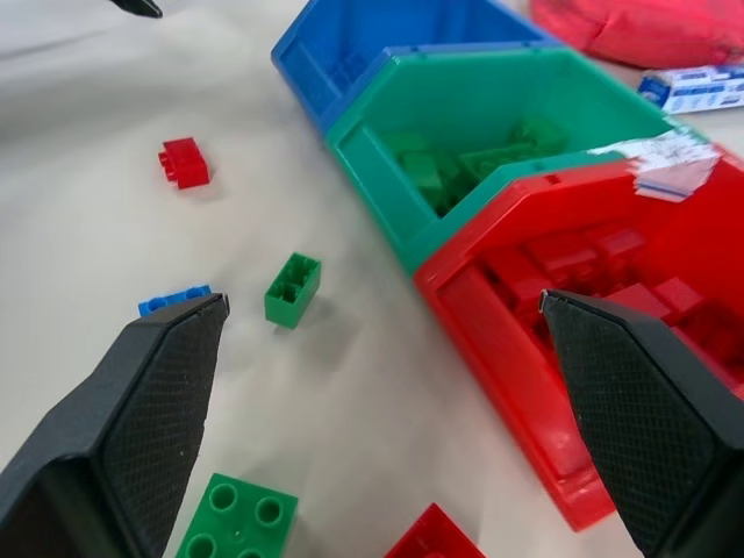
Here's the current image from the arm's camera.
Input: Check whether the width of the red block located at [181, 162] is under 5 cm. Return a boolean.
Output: True
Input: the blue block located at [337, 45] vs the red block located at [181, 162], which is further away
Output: blue block
